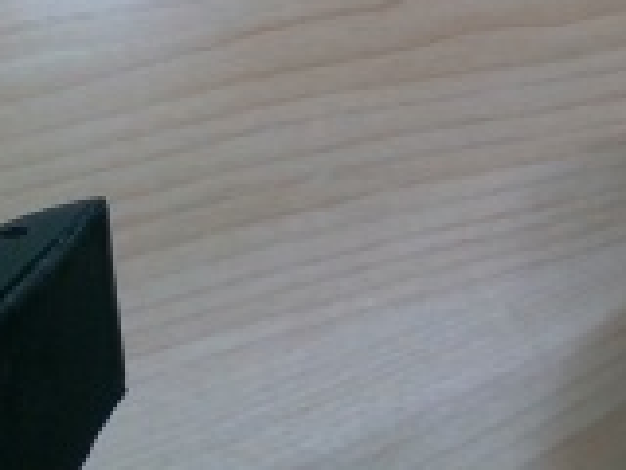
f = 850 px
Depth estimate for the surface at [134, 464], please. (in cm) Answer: 14.3 centimetres
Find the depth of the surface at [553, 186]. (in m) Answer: 0.191 metres
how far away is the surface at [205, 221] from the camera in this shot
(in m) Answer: 0.171 metres
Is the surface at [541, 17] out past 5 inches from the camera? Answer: Yep
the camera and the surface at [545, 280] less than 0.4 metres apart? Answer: Yep
